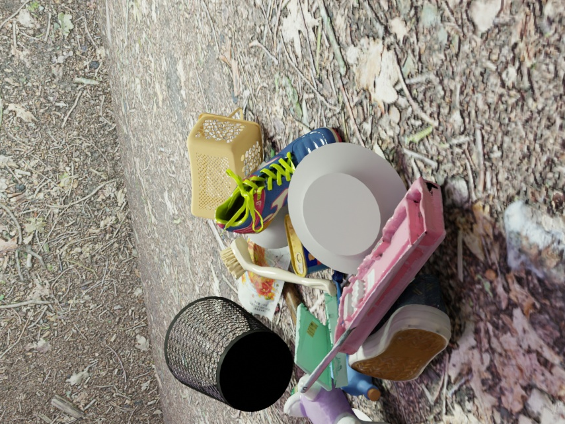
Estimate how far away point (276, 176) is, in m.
0.844
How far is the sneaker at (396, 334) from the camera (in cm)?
75.3
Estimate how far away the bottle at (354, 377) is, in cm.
92.1
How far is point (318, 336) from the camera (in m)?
0.856
